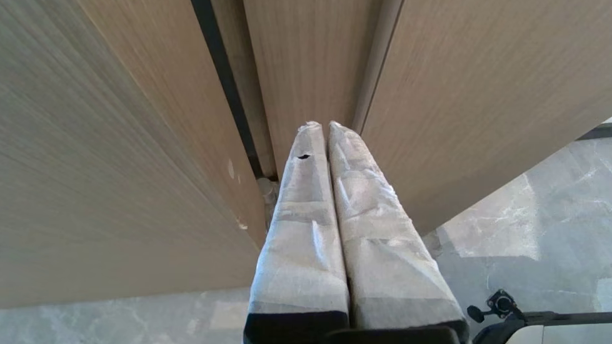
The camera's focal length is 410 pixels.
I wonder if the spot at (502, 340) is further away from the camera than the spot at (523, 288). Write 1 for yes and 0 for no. 0
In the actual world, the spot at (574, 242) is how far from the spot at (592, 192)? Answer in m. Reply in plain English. 0.10 meters or so.
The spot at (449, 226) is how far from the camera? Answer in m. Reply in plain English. 0.72 meters from the camera.
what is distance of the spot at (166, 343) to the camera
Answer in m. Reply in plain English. It's about 0.67 meters away.
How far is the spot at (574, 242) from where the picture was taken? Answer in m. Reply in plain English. The spot at (574, 242) sits about 0.71 meters away.
